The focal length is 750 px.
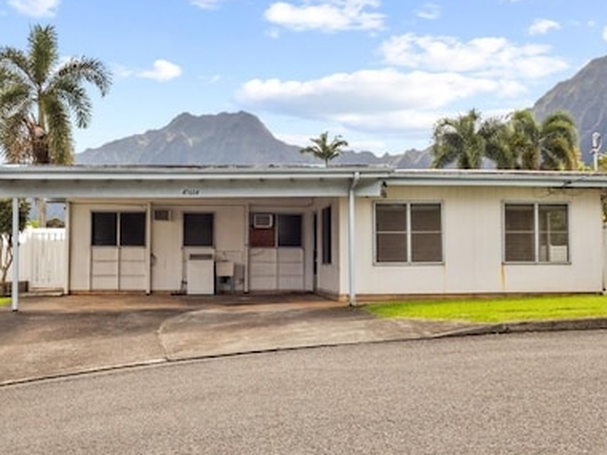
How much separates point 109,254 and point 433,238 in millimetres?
8378

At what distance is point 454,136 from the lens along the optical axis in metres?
40.5

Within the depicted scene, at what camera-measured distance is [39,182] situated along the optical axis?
14944mm

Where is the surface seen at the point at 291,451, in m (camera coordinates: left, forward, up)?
(0.08, 5.19, -1.54)

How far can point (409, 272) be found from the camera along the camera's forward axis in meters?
15.7

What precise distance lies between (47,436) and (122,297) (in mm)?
11995

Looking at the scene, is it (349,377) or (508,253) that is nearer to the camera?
(349,377)

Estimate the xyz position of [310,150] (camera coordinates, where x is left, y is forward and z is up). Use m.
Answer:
(-0.48, 50.07, 5.11)

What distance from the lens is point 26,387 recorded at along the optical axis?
28.4 feet

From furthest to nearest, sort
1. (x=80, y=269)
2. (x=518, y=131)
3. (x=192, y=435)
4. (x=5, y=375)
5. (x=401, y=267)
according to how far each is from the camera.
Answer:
(x=518, y=131) > (x=80, y=269) > (x=401, y=267) > (x=5, y=375) > (x=192, y=435)

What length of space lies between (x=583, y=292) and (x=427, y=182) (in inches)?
164

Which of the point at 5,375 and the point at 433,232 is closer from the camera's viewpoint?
the point at 5,375

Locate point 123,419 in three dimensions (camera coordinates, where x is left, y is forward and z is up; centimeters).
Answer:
(156, 657, -167)

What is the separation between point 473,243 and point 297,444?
11.2 meters

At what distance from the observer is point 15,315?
14.3 meters

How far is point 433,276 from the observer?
1573 cm

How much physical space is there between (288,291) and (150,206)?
411 cm

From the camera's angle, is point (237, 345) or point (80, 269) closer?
point (237, 345)

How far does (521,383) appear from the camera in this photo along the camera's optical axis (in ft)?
22.4

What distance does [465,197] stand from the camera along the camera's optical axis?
1583 centimetres

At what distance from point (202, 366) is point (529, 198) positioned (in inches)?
371

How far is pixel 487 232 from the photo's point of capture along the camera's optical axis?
15.9m

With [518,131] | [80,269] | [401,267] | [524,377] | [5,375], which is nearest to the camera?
[524,377]
